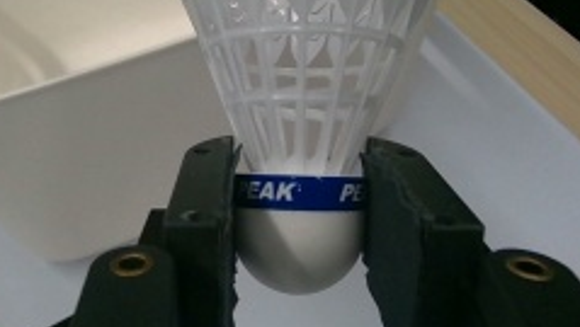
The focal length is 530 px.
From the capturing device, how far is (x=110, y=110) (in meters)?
0.197

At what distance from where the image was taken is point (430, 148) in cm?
34.6

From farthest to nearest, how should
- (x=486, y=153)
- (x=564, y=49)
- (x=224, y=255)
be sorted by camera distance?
(x=564, y=49) → (x=486, y=153) → (x=224, y=255)

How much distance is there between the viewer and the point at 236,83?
0.090 meters

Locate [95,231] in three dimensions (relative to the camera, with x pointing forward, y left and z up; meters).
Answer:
(0.269, 0.101, -0.035)

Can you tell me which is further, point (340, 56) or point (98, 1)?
point (98, 1)

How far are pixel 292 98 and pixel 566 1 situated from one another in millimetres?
1426

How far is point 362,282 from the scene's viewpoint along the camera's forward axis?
29.6 centimetres

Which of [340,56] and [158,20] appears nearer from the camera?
[340,56]

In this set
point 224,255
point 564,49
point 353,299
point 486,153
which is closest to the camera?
point 224,255

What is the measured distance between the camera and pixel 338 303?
11.35 inches

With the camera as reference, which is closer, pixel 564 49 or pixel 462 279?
pixel 462 279

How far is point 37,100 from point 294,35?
127 mm

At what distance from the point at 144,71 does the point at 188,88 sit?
2.5 centimetres

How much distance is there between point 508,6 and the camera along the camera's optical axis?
446 millimetres

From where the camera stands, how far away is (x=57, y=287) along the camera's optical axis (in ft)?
0.928

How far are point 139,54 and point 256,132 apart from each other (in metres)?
0.104

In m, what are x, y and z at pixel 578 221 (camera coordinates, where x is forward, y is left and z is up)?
(0.323, -0.167, -0.034)

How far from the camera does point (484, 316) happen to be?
2.75 inches

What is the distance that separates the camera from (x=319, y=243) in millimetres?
92

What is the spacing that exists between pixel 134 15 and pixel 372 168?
0.331 meters

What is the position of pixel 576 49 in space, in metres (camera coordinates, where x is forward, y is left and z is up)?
(0.420, -0.220, 0.088)
